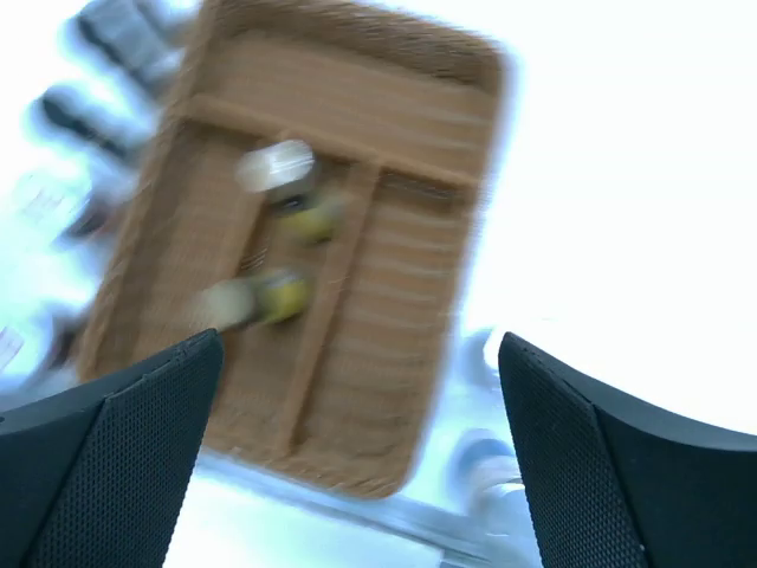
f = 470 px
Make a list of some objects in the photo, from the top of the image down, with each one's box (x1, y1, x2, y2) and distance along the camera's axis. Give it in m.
- brown organizer tray: [79, 0, 502, 498], 0.435 m
- white round container: [237, 140, 316, 201], 0.281 m
- white round container: [11, 167, 109, 245], 0.352 m
- white round container: [0, 308, 63, 394], 0.347 m

